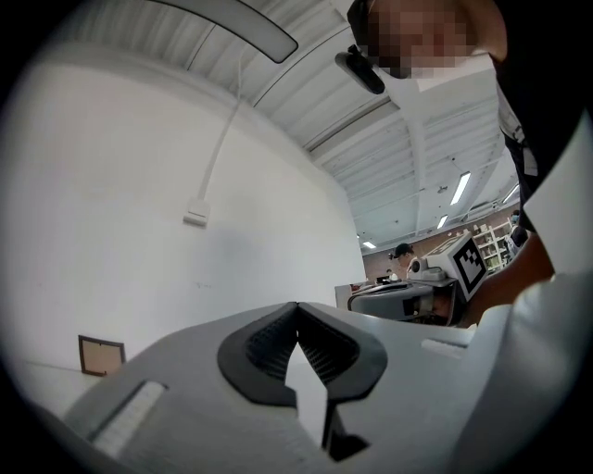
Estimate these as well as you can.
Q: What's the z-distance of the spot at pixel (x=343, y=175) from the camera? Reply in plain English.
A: In this image, the depth of the spot at pixel (x=343, y=175) is roughly 2.23 m.
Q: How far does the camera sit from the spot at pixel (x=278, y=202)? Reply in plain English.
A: The image puts the spot at pixel (x=278, y=202) at a depth of 0.93 m.
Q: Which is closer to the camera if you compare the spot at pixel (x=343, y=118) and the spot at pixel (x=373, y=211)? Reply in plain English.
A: Out of the spot at pixel (x=343, y=118) and the spot at pixel (x=373, y=211), closest to the camera is the spot at pixel (x=343, y=118).
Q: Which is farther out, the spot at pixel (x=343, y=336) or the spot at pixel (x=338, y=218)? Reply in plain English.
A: Between the spot at pixel (x=338, y=218) and the spot at pixel (x=343, y=336), the one that lies farther from the camera is the spot at pixel (x=338, y=218).
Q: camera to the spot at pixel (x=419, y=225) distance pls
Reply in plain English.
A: The distance between the lens and the spot at pixel (x=419, y=225) is 4.01 m.
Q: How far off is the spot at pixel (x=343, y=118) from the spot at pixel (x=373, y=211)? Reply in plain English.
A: From the spot at pixel (x=373, y=211) to the spot at pixel (x=343, y=118) it is 2.64 m.
